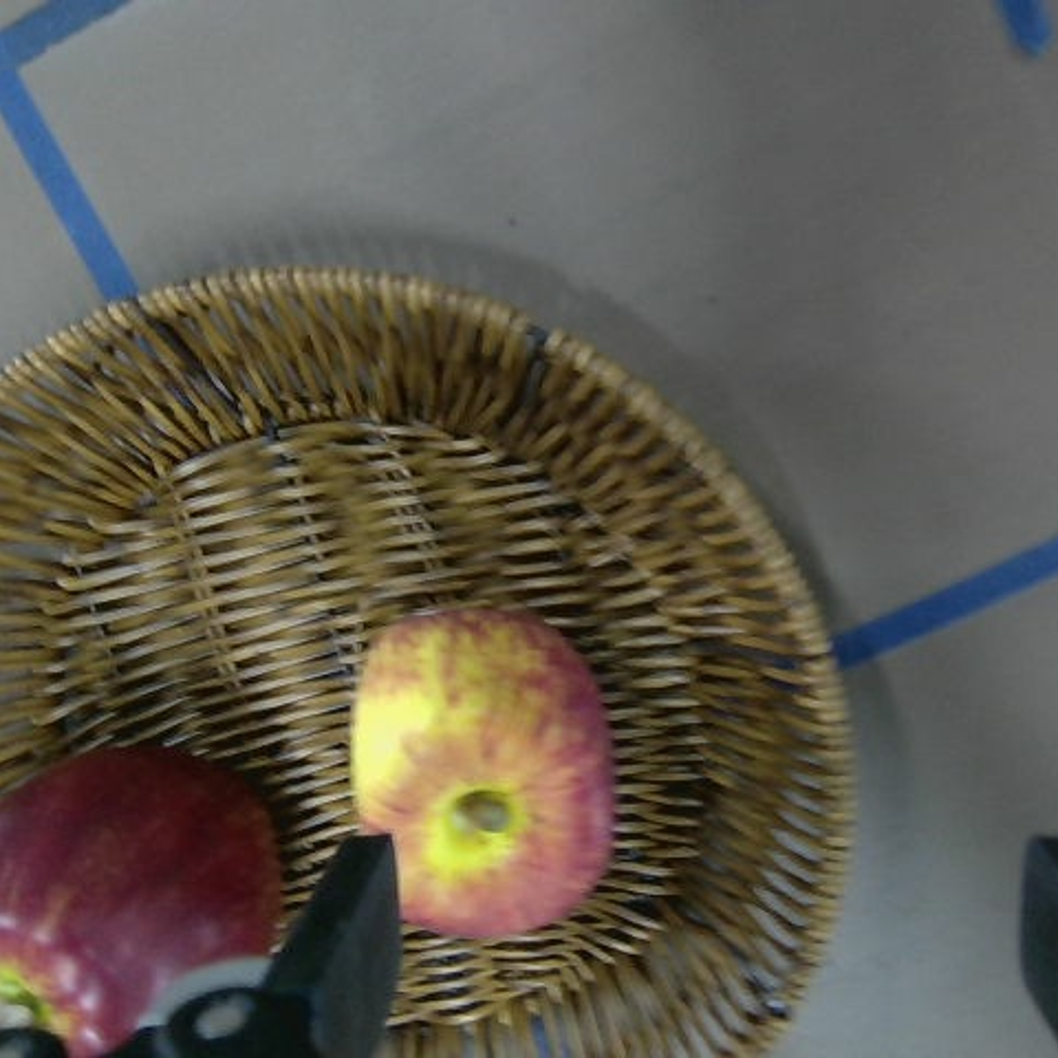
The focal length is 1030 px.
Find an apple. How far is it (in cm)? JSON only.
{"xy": [481, 739], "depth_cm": 23.7}
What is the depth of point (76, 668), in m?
0.293
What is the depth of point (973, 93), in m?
0.259
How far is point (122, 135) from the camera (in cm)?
26.9
